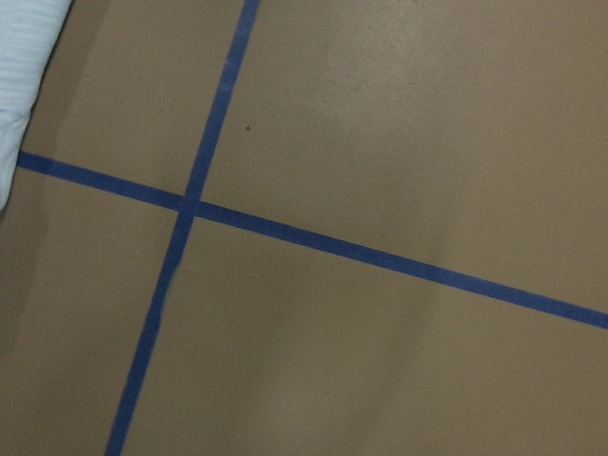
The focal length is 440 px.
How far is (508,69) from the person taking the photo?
0.959ft

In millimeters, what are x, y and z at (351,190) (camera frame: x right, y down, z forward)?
(29, -23, 280)

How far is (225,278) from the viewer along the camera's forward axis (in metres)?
0.27

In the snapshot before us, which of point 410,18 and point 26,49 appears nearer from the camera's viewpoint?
point 26,49

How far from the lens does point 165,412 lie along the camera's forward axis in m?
0.26

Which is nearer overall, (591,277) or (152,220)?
(152,220)

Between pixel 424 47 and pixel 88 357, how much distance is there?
0.941 ft

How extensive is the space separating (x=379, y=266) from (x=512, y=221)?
0.306 ft

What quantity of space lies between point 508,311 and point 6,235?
31.5 centimetres

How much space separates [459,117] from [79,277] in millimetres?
259

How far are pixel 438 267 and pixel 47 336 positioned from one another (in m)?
0.24

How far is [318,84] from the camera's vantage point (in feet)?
0.92

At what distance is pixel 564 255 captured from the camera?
0.949 feet

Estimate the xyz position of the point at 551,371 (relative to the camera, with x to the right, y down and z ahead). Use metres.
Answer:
(0.161, 0.095, 0.286)

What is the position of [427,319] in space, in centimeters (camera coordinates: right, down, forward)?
(7.8, 5.9, 28.1)

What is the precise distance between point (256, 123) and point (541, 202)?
0.635ft

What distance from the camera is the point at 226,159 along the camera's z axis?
0.28 metres

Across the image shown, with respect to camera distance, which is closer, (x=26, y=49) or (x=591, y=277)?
(x=26, y=49)

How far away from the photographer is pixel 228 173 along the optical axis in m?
0.27

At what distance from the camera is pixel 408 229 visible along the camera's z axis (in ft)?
0.93

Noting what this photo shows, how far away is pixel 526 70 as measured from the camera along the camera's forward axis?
0.29m
